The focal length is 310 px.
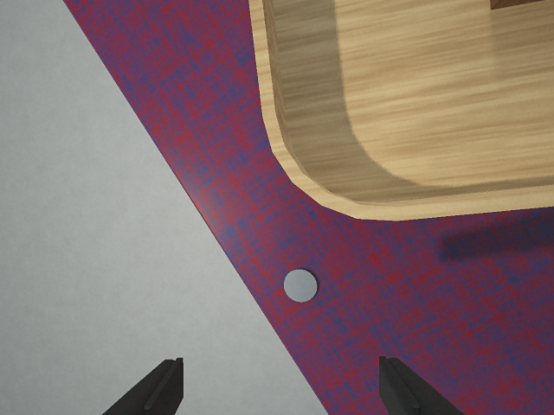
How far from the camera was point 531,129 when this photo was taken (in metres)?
0.166

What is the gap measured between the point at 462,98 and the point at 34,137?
1.589 meters

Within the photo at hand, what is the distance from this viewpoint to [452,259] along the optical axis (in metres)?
0.181

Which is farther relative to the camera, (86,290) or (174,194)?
(86,290)

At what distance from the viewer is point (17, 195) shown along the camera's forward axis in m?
1.314

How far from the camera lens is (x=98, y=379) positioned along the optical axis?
1299 mm

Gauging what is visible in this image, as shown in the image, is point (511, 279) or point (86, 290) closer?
point (511, 279)

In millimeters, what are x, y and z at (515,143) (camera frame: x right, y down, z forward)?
(131, -35, 168)

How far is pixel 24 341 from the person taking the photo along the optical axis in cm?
136.1

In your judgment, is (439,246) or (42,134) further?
(42,134)

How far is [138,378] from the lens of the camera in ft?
4.136

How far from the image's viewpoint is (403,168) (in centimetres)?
18.0

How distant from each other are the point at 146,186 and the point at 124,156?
15.2cm

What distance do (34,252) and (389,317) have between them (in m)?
1.589

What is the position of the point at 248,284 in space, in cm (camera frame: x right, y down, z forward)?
(-2.0, 5.2, 20.7)

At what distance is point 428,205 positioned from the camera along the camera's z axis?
5.65 inches

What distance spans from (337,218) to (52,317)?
1.585m
